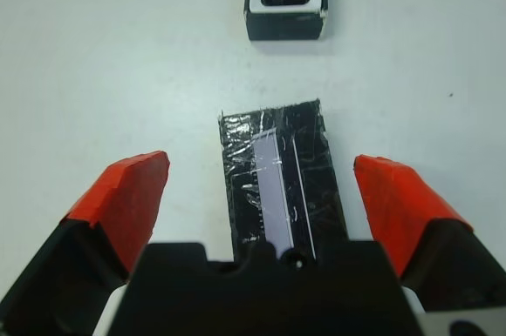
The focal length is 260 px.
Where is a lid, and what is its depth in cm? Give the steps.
Position in the image: (276, 170)
Opposite edges: (226, 193), (335, 175)
Apparent size = √((335 − 226)² + (193 − 175)²) = 110 px
Actual size ≈ 5.6 cm
Distance = focal length × actual size ÷ apparent size = 260 × 5.6 ÷ 110 = 13.2 cm
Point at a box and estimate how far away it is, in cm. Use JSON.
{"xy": [286, 1], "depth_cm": 15.4}
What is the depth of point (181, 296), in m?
0.05
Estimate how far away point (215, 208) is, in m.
0.16
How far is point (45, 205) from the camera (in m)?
0.17
